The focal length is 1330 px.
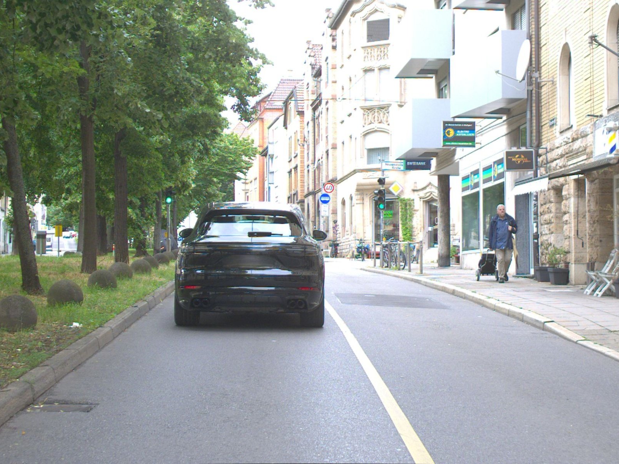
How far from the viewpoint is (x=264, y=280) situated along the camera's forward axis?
53.3 feet

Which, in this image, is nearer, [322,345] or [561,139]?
[322,345]

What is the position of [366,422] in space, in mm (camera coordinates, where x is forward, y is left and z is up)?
(9833, -423, -1407)

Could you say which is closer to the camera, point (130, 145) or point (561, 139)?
point (561, 139)

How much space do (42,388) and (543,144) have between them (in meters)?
22.3

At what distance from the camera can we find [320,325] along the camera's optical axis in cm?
1697

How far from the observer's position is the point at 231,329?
1733cm

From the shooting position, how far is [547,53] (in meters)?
31.3

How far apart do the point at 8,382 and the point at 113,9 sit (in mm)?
7208

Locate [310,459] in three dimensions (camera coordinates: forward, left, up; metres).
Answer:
(8.37, -0.01, -1.42)

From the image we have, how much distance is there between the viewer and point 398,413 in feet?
33.6

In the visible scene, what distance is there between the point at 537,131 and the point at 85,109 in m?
12.0

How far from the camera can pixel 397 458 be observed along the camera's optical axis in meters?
8.42

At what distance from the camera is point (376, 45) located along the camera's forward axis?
7289cm

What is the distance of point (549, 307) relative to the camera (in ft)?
71.5

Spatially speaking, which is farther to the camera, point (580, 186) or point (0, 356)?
point (580, 186)

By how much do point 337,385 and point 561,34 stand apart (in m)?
20.4

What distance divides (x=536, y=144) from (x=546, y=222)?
3.08 meters

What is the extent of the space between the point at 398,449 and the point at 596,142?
18.9 m

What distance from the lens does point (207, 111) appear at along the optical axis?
3284 centimetres

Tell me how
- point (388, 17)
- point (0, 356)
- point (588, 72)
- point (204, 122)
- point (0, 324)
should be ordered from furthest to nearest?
1. point (388, 17)
2. point (204, 122)
3. point (588, 72)
4. point (0, 324)
5. point (0, 356)

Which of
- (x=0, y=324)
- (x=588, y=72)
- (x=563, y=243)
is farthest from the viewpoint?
(x=563, y=243)

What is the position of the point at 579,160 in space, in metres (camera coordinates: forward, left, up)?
(28.23, -5.75, 1.52)
